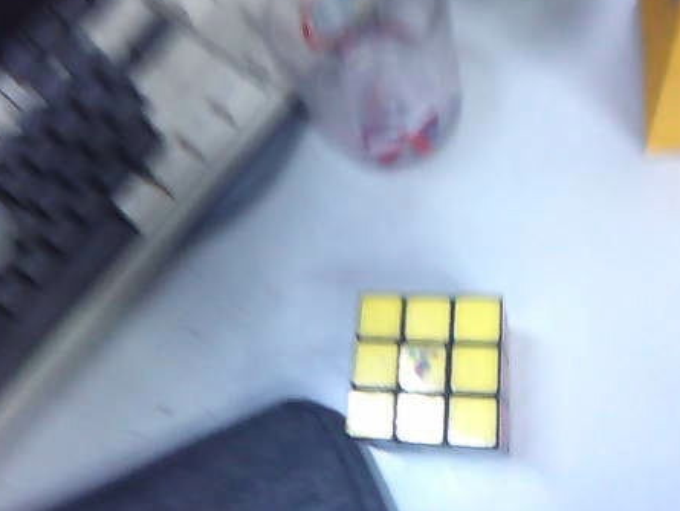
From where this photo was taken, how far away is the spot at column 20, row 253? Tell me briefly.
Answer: The camera is 13.8 in from the spot at column 20, row 253.
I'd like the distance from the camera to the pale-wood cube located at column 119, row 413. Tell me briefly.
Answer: I don't see any pale-wood cube in this image.
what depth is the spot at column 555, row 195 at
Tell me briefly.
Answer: That's 13.1 in.
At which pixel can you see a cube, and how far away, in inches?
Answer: column 425, row 390, 10.2 in
